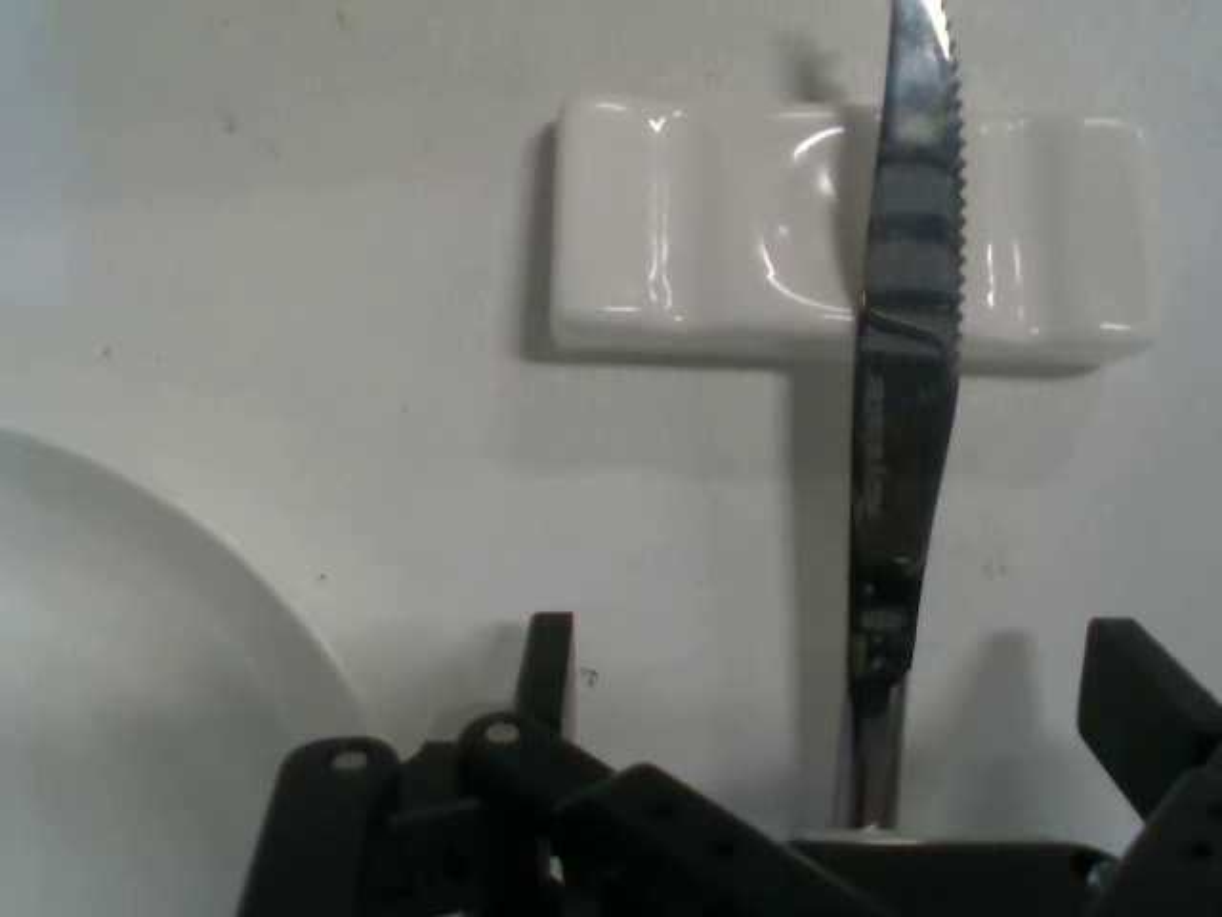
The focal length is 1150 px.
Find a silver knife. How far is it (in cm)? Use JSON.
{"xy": [905, 386], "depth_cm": 20.0}
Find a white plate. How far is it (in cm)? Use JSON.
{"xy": [159, 677], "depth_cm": 19.9}
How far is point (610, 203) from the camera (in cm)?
19.8
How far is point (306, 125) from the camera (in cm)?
21.0
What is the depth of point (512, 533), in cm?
21.0
